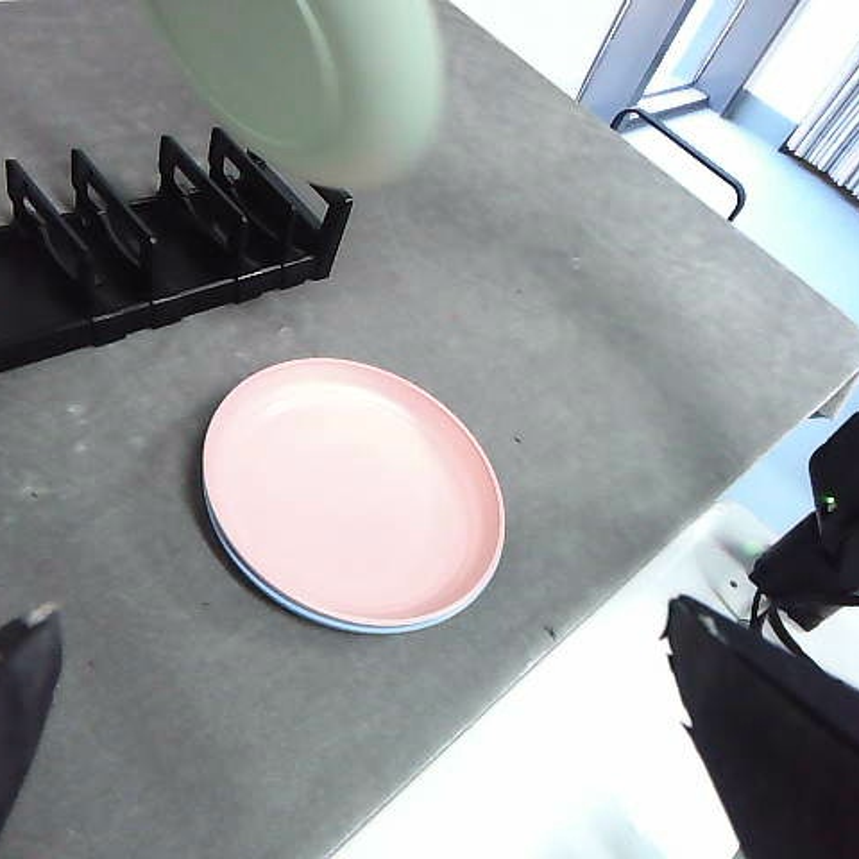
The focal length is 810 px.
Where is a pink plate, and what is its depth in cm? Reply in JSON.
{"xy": [349, 487], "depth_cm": 54.3}
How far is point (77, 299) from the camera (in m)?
0.569
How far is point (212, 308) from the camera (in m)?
0.622
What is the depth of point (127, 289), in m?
0.586
